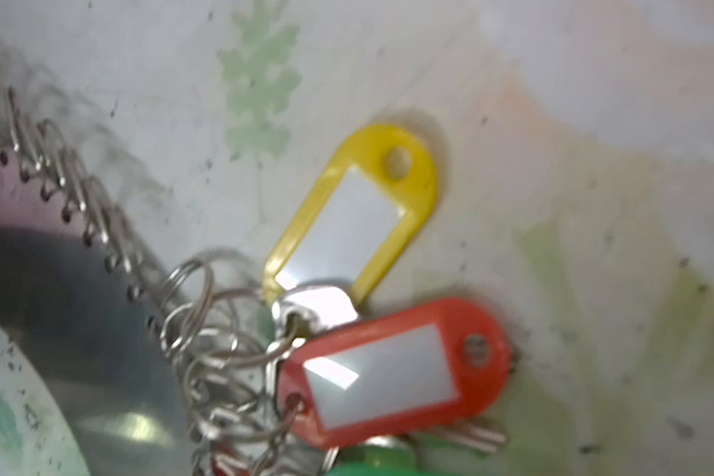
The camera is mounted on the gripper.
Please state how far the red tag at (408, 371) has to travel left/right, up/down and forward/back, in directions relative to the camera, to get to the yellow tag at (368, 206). Left: 8 millimetres; up: 32 millimetres; forward: 4 millimetres.
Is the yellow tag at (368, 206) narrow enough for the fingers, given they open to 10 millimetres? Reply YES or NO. NO.
